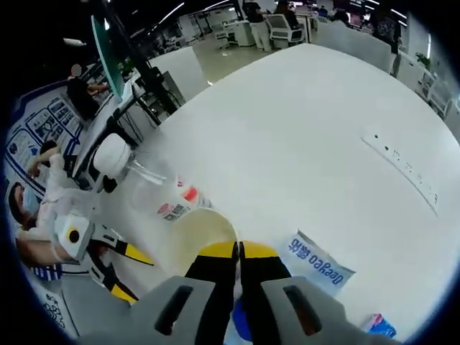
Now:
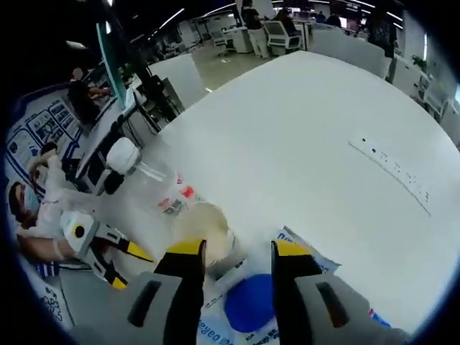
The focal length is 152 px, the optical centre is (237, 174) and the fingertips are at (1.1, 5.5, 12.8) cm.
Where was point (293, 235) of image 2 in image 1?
[308, 241]
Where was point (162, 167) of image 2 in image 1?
[161, 165]
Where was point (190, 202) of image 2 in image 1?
[192, 206]
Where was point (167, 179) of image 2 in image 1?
[167, 181]
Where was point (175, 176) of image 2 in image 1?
[176, 178]
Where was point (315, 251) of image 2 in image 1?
[331, 258]
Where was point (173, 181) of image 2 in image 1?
[173, 184]
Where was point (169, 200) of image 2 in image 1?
[169, 206]
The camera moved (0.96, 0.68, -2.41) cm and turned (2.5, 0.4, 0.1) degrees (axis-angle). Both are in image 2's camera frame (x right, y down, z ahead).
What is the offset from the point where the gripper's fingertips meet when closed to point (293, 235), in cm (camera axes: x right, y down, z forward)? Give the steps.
Same point in image 1: (308, 241)
Lens distortion: too large to triangulate
Estimated depth: about 17.6 cm
Right of the camera: about 7.3 cm
Down from the camera: about 7.9 cm
From the fingertips = (right, down, depth) - fingertips = (7.3, 7.9, 17.6) - (1.1, 5.5, 12.8) = (6.2, 2.4, 4.8) cm
Would the fingertips close on that exact spot? no
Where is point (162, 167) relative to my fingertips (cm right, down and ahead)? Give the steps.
Same point in image 1: (161, 165)
Lens distortion: small
With the camera's turn undone = (161, 165) rotated by (-2.5, -0.4, -0.1) degrees = (160, 172)
Disparity in y = 172 - 167 = 5 px, too small to triangulate
Estimated depth: about 14.6 cm
Right of the camera: about -7.9 cm
Down from the camera: about -0.8 cm
From the fingertips = (right, down, depth) - fingertips = (-7.9, -0.8, 14.6) - (1.1, 5.5, 12.8) = (-9.0, -6.3, 1.8) cm
Would the fingertips close on that exact spot? no
